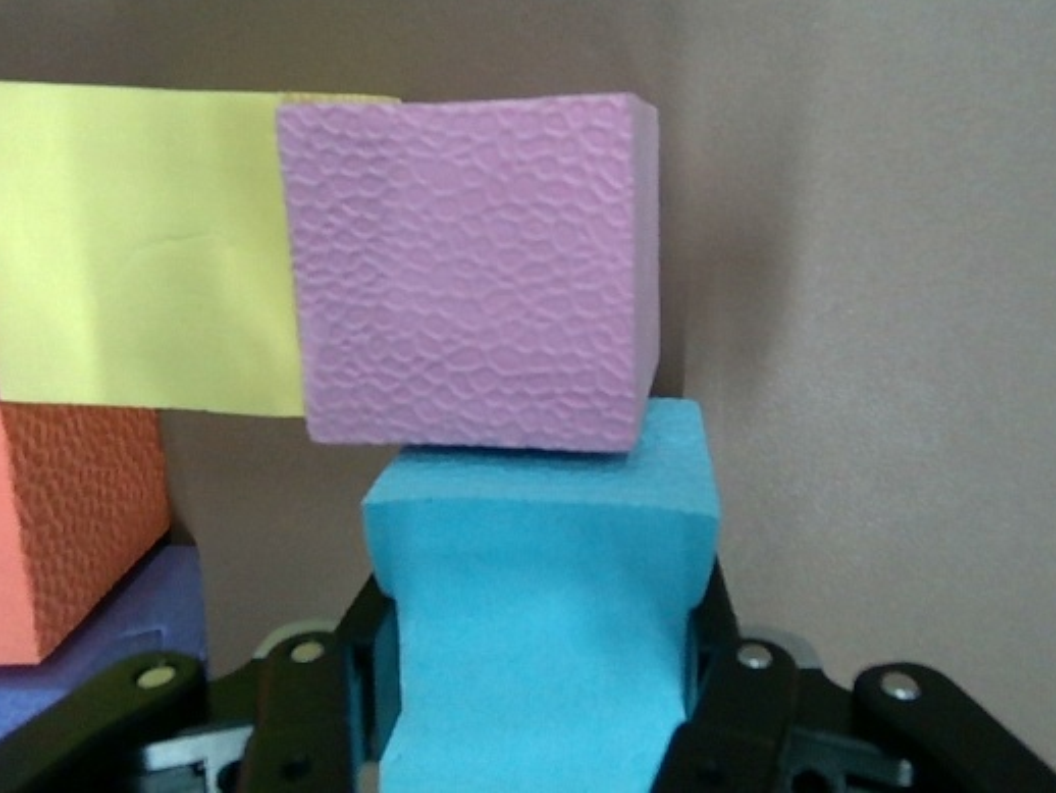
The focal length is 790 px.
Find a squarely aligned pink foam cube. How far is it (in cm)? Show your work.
Location: (476, 241)
Opposite edges: (468, 102), (468, 445)
Apparent size = 445 − 102 = 343 px
Physical size ≈ 5.7 cm
Depth = focal length × physical size ÷ apparent size = 790 × 5.7 ÷ 343 = 13.1 cm
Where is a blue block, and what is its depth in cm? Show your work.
Location: (543, 573)
Opposite edges: (399, 613), (702, 592)
Apparent size = √((702 − 399)² + (613 − 592)²) = 304 px
Physical size ≈ 5.1 cm
Depth = focal length × physical size ÷ apparent size = 790 × 5.1 ÷ 304 = 13.3 cm
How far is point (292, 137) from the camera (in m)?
0.13
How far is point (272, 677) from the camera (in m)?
0.11
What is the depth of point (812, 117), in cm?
17.8
